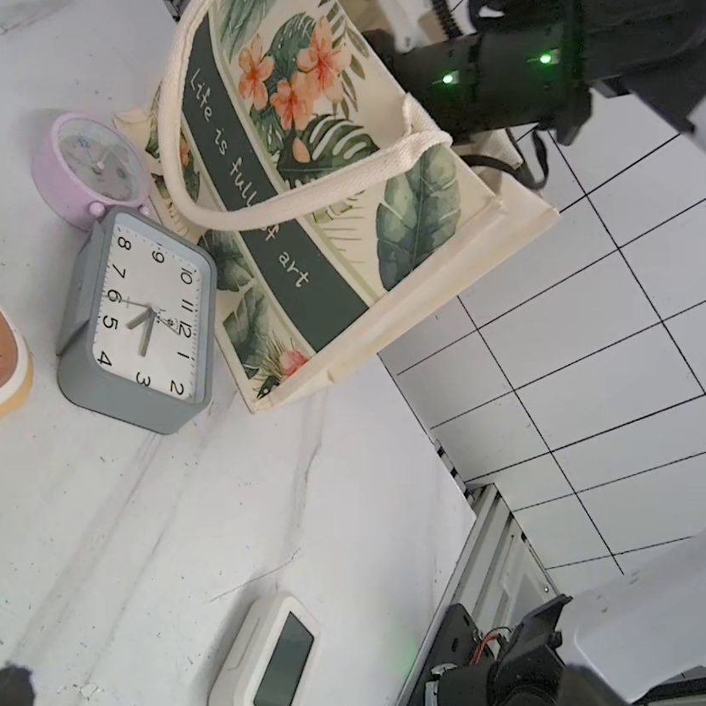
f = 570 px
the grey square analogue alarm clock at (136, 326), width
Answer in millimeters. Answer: roughly 108 millimeters
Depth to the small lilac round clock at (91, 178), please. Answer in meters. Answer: roughly 0.432 meters
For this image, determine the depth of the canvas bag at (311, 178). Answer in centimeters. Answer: roughly 38.5 centimeters
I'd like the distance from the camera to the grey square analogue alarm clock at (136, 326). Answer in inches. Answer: roughly 15.6 inches
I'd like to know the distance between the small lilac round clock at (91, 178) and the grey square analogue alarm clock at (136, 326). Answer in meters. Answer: roughly 0.121 meters
